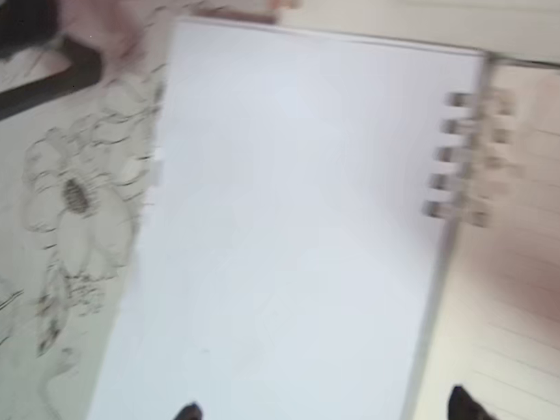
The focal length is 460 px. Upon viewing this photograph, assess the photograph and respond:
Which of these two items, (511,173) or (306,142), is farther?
(306,142)

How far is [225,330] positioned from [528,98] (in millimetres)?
154

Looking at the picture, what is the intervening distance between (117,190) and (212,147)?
63mm

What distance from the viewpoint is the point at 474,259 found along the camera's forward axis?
0.527 ft

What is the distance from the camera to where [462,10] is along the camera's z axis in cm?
16.2

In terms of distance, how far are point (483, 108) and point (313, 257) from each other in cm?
8.7

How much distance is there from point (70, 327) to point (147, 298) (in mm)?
55

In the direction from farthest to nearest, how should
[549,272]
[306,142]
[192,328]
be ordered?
[192,328], [306,142], [549,272]

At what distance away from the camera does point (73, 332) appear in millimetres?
262

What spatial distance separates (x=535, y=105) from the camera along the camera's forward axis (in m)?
0.149

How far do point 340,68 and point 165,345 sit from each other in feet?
0.476

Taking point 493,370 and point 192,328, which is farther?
point 192,328

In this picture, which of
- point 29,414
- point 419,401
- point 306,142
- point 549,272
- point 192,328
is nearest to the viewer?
point 549,272

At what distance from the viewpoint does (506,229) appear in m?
0.155

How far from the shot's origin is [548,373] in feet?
0.486

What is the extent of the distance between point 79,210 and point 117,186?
0.096 feet

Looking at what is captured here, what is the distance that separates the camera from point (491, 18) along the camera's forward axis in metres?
0.157

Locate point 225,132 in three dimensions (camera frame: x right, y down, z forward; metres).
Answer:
(-0.025, -0.035, 0.220)

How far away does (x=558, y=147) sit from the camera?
14.6 centimetres

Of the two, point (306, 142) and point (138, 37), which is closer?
point (306, 142)

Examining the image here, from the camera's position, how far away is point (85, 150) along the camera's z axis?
26.6cm

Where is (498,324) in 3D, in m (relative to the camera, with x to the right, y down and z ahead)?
(0.077, 0.037, 0.156)

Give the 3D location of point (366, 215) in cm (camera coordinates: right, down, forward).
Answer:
(3.5, 0.1, 18.3)
